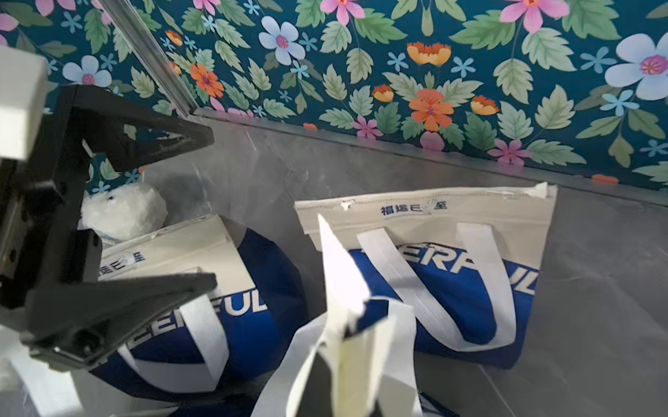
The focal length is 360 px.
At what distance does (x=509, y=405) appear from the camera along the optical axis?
1.397 feet

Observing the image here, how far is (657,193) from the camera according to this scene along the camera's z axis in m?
0.50

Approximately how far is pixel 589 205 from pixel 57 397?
60.7 cm

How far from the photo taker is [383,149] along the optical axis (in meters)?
0.65

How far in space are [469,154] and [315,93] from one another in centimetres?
28.5

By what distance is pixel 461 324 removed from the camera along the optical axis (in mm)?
349

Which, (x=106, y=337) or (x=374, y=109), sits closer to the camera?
(x=106, y=337)

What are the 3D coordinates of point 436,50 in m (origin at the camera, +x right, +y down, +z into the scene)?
(0.140, -0.203, 0.474)

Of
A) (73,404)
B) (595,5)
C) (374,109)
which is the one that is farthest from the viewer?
(374,109)

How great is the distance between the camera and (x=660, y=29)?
1.145 feet

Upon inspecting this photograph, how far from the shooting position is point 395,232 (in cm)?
29.9

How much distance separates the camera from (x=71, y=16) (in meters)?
0.59

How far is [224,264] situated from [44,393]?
137 mm

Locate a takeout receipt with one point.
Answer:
(340, 282)

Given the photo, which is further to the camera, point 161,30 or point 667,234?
point 161,30

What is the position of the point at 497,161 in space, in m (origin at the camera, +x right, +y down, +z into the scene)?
(0.265, -0.074, 0.585)

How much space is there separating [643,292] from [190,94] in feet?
2.83

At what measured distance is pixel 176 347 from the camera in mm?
359
